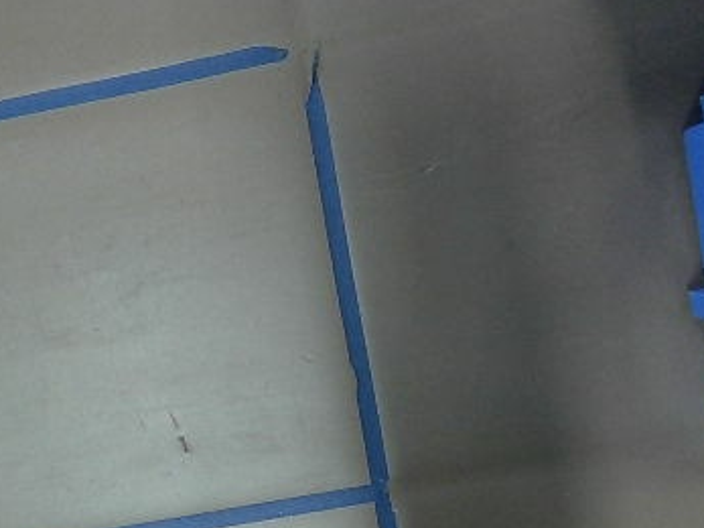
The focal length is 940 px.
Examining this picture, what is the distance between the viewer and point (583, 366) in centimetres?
51.3

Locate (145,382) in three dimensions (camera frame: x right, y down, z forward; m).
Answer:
(-0.114, 0.065, 0.506)

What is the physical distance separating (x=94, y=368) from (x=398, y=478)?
0.584 ft

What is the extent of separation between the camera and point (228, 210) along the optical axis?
1.655 ft

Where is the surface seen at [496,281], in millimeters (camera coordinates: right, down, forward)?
(76, 10, 510)

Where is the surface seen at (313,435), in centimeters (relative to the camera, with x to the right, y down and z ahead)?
(-2.1, 9.4, 50.9)

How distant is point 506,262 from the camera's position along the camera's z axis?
510 millimetres

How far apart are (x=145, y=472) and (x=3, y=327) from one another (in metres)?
0.112

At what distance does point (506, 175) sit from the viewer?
508mm

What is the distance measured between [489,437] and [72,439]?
23.0 centimetres

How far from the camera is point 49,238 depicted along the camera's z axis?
50.2 centimetres

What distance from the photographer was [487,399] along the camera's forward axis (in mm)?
511

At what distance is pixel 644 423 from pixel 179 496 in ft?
0.835

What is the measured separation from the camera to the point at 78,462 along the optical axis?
506 mm

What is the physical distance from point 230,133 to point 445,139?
11.3cm

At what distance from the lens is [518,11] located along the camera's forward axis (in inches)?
19.93

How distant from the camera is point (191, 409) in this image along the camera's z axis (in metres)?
0.507

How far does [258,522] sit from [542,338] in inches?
7.25
